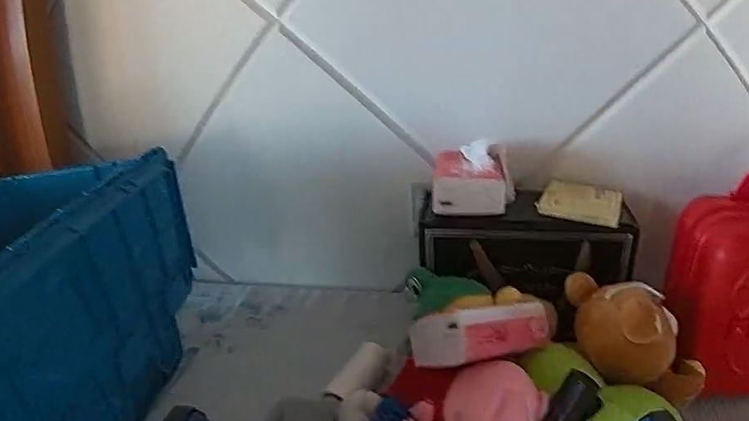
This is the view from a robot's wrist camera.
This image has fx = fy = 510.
**Question:** Measured against the pink pig plush at (494,409), does the brown bear at (630,335) sit left or right in the frame?
**Answer:** right

**Question:** Compared with the tissue box at (471,182), is the brown bear at (630,335) further right or left in the photo?
**Answer:** right

**Question:** Is the tissue box at (471,182) less wide than 12cm?
**Answer:** yes

**Question:** Determine whether the black box at (531,240) must move left or right to become horizontally centred in the image.
**Answer:** left

**Question:** Starting at the pink pig plush at (494,409) in the picture, would you move down or up to reach the tissue box at (471,182)?
**Answer:** up

**Question:** Down or up in the picture: which way must the pink pig plush at (494,409) go to end up at the brown bear at (630,335)?
**Answer:** up

